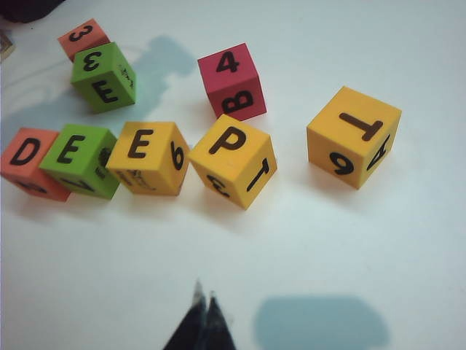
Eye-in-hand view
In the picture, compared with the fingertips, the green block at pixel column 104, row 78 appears higher.
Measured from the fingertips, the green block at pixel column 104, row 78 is 327 mm away.
